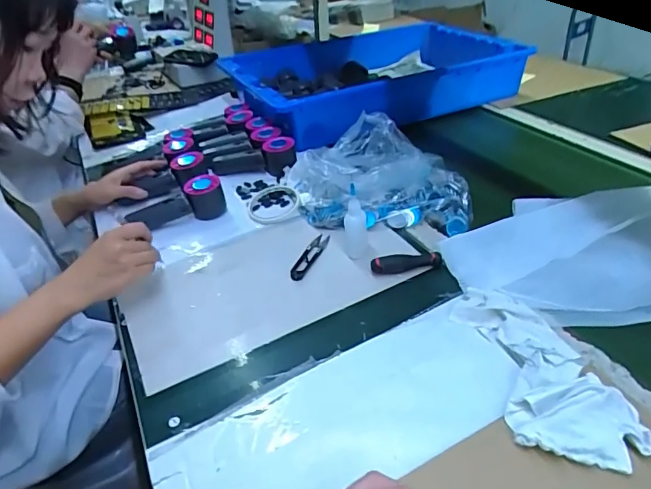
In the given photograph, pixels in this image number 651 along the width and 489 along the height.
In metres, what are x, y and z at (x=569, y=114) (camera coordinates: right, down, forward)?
(0.580, -0.308, 1.119)

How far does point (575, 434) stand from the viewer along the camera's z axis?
394 mm

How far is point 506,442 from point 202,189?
54.9 centimetres

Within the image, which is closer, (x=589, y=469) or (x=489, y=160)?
(x=589, y=469)

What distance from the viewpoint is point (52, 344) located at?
2.195ft

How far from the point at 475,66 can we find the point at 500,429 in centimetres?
83.9

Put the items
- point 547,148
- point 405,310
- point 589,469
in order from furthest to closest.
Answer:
1. point 547,148
2. point 405,310
3. point 589,469

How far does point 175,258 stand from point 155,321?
5.05 inches

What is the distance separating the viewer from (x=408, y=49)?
53.90 inches

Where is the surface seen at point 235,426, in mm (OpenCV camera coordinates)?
(-87, 176, 456)

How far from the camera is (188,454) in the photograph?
0.434m

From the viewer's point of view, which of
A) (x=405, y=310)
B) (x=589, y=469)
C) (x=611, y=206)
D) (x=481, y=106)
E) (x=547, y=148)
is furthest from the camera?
(x=481, y=106)

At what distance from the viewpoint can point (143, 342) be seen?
0.558 metres

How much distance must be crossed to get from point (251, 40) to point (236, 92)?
408mm

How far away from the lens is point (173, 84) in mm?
1382

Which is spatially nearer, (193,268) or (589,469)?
(589,469)

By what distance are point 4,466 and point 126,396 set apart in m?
0.156

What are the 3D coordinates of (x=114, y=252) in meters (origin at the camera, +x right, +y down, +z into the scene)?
(-0.250, 0.010, 0.559)

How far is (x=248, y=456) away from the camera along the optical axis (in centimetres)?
43.5

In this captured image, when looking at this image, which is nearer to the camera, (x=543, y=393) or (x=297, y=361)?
(x=543, y=393)

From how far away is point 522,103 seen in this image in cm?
112.3

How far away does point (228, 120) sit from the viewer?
989 mm

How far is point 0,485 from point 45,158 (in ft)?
2.278
